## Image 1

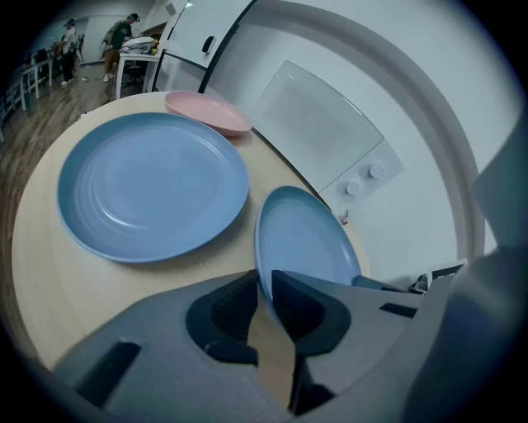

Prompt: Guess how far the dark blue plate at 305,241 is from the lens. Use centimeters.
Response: ~19.0 centimeters.

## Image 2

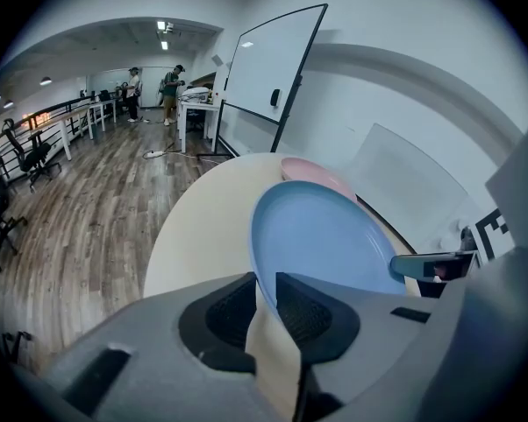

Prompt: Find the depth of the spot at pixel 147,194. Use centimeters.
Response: ~104.8 centimeters.

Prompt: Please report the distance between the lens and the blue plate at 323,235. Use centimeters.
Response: ~18.8 centimeters.

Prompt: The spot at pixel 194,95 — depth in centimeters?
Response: ~139.8 centimeters.

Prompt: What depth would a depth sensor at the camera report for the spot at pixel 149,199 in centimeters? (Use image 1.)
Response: ~11.8 centimeters.

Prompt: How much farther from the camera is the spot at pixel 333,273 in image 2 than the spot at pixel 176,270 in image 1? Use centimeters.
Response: 5.9 centimeters.

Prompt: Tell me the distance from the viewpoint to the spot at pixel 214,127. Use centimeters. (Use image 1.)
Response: ~22.8 centimeters.

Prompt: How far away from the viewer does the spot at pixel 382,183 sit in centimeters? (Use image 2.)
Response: ~33.1 centimeters.

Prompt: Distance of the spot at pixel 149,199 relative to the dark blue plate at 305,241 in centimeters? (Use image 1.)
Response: ~22.4 centimeters.

